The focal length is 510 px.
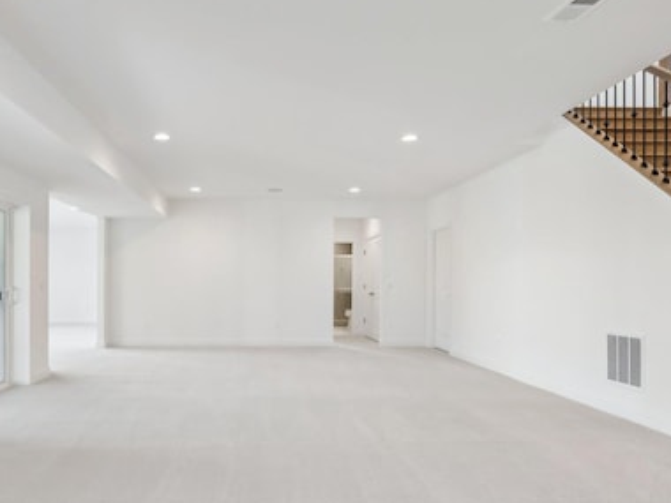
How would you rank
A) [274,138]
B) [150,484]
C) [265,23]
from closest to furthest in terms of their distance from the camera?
[150,484] → [265,23] → [274,138]

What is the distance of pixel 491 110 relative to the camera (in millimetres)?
4973

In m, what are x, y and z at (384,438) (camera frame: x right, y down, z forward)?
(0.34, 1.38, 3.74)

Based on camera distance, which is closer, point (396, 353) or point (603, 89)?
point (603, 89)

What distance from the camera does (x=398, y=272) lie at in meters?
9.72

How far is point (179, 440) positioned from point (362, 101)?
10.4 feet

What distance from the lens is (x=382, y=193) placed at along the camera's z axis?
30.0 ft

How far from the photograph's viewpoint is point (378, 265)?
10147mm

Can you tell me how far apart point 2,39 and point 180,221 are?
20.4 feet

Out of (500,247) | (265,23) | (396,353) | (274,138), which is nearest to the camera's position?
(265,23)

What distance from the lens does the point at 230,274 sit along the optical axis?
30.3 feet

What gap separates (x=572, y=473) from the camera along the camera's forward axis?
321 centimetres

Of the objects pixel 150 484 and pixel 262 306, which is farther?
pixel 262 306

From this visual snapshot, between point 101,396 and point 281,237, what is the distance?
16.9 ft

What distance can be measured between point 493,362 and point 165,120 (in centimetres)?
512

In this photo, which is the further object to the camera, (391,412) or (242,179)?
(242,179)

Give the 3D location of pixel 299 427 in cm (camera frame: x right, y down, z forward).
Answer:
(-29, 139, 392)

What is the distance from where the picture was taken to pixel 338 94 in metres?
4.41

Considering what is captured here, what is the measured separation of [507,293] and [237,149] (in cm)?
379

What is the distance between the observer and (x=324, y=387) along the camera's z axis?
5542 millimetres

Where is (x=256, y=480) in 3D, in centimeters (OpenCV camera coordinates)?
(-45, 132, 280)

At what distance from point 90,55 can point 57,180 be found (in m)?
2.68

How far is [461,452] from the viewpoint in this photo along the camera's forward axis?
11.5 feet
